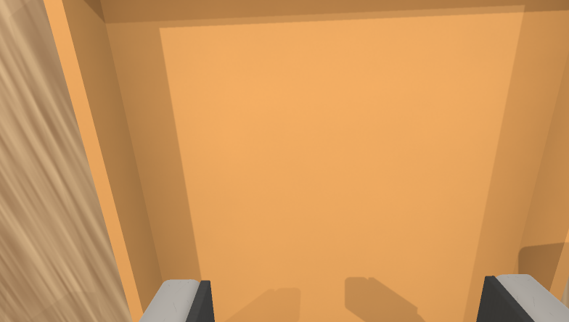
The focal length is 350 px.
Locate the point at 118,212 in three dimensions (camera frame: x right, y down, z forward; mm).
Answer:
(-58, 18, 122)

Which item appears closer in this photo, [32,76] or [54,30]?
[54,30]

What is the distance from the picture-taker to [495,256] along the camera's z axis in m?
0.147

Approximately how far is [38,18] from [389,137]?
131 millimetres

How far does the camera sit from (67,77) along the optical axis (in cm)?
10.4

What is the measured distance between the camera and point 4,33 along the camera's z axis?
123 mm

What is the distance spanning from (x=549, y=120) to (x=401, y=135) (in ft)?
0.173

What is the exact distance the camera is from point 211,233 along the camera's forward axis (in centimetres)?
14.7

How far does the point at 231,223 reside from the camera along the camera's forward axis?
0.476 ft

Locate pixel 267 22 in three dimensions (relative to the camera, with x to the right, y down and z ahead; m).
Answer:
(-0.006, -0.046, 0.116)

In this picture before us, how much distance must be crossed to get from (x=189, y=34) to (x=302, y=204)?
7.6cm

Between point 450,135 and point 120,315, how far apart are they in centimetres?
17.1

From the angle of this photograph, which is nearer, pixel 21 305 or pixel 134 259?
pixel 134 259

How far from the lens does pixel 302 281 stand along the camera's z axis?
0.155m

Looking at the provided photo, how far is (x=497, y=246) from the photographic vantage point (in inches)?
5.71

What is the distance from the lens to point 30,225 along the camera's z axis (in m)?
0.152

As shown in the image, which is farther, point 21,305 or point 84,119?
point 21,305

